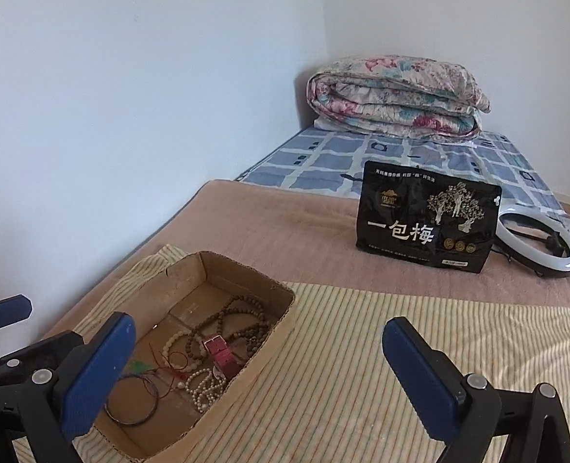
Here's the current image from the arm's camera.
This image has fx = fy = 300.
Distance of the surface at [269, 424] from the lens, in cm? The camera is 26 cm from the surface at [269, 424].
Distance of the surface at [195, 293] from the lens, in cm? The camera is 42 cm from the surface at [195, 293].
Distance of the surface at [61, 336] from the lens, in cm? The camera is 12 cm from the surface at [61, 336].
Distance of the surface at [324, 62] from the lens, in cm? The camera is 138 cm from the surface at [324, 62].
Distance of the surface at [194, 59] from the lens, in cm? The camera is 58 cm from the surface at [194, 59].
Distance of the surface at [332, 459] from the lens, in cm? The camera is 23 cm from the surface at [332, 459].
